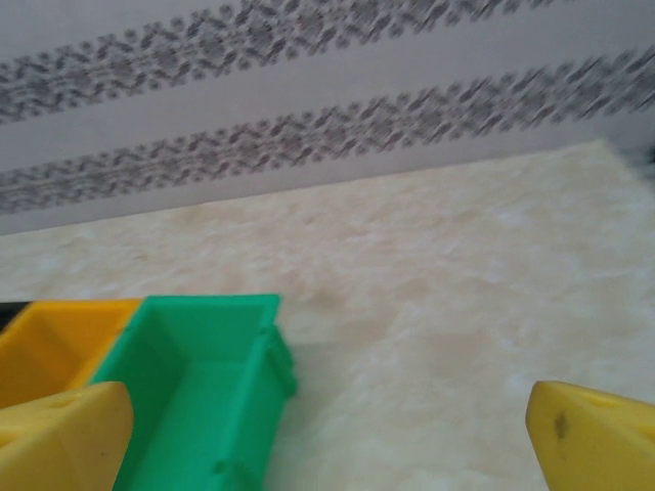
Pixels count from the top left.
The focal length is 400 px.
**What's the distance to pixel 448,39 from the camera position (centimetres)? No need to be exact. Number only.**
44

**I need to know: is pixel 231,436 nearer the camera than pixel 82,51 is? Return a boolean.**
true

**Could you estimate how far pixel 377,214 is from the camera (centimetres)? No need to be exact. Number only.**
49

**Give me the depth of pixel 15,119. Use centimetres. No need to be exact. Number only.**
54

**Where along the depth axis is pixel 248,65, counting from the camera (centimetres)? No need to be exact. Number only.**
47

